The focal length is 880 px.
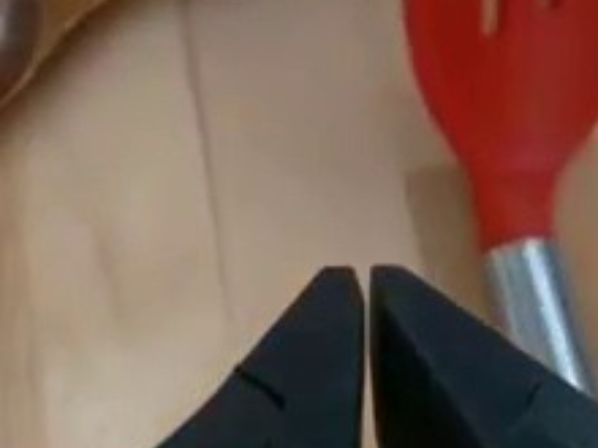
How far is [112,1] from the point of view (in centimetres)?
21.1

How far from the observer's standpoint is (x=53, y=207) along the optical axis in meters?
0.205

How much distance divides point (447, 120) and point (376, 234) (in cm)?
3.2

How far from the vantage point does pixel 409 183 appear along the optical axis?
0.200 metres

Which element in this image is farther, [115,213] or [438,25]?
[115,213]

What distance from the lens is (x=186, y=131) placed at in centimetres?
20.6

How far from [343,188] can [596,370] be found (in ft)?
0.217

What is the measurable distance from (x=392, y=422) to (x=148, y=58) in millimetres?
141

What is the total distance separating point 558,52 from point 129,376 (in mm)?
117

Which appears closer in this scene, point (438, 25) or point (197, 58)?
point (438, 25)

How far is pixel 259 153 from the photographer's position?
0.203 m

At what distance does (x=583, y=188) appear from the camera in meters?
0.197

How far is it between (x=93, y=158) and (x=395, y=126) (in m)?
0.071

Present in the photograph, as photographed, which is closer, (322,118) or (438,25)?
(438,25)

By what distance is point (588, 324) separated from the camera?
0.192 metres

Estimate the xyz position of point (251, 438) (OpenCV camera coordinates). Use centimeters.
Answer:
(-0.3, 1.5, 6.5)

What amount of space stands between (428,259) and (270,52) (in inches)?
2.40

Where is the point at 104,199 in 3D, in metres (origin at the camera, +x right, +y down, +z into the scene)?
(-0.045, -0.006, 0.204)

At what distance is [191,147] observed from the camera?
20.5cm

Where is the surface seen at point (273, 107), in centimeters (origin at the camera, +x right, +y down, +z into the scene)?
(-0.6, -2.8, 20.5)

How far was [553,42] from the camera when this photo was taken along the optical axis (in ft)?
0.612
